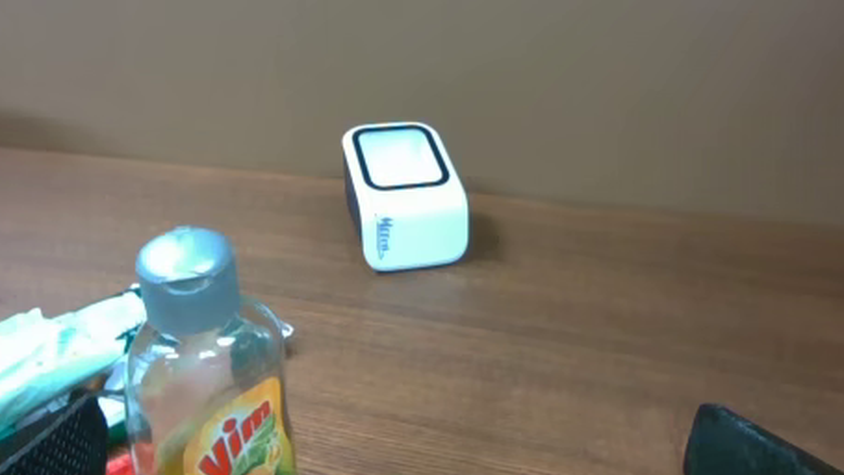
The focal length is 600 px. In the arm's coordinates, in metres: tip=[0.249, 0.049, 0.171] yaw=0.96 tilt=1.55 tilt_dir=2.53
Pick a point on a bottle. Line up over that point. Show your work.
Bottle: at (206, 397)
Spot straight below the gripper: below the picture
Gap right in the picture: about -0.062 m
Gap up in the picture: about 0.082 m
Picture right, in the arm's axes = (cos(yaw), sin(yaw)) = (cos(0.96), sin(0.96)) = (0.574, 0.819)
Picture up, in the arm's axes = (-sin(yaw), cos(yaw)) = (-0.819, 0.574)
Move = gap right * picture right + gap up * picture up = -0.062 * (0.574, 0.819) + 0.082 * (-0.819, 0.574) = (-0.103, -0.004) m
New position = tip + move = (0.249, 0.049) + (-0.103, -0.004) = (0.146, 0.045) m
Distance to move = sqrt((-0.103)^2 + (-0.004)^2) = 0.103 m
Lined up before moving (within 0.02 m)? 0.103 >= 0.02, so no
